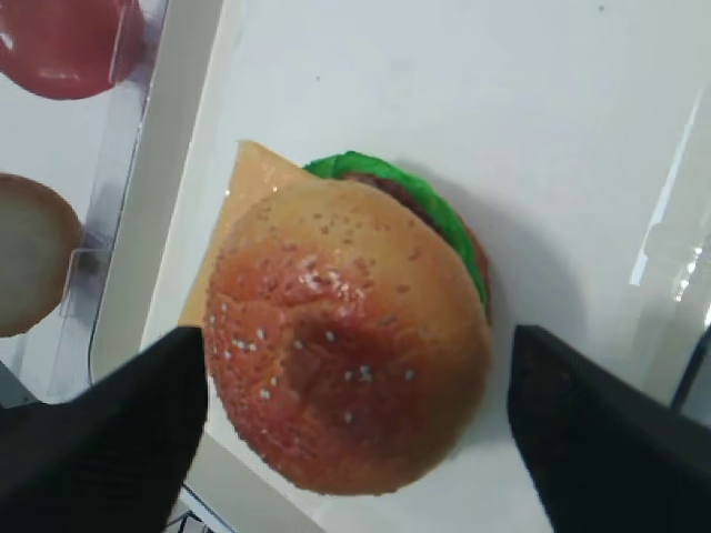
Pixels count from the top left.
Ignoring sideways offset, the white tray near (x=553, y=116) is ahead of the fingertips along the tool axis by 83 millimeters.
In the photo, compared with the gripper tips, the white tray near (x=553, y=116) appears higher.
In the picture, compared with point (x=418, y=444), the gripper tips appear higher.
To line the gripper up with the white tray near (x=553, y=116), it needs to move 67 millimeters to the right.
